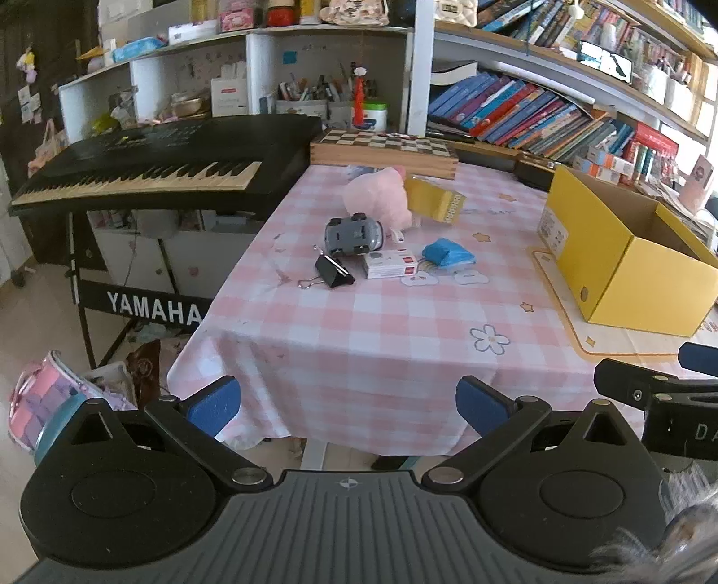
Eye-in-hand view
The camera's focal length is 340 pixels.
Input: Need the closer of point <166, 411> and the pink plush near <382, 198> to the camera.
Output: point <166, 411>
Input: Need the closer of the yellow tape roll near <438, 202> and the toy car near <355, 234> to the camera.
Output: the toy car
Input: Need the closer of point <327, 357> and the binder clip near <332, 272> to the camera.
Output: point <327, 357>
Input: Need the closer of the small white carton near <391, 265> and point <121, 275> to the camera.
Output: the small white carton near <391, 265>
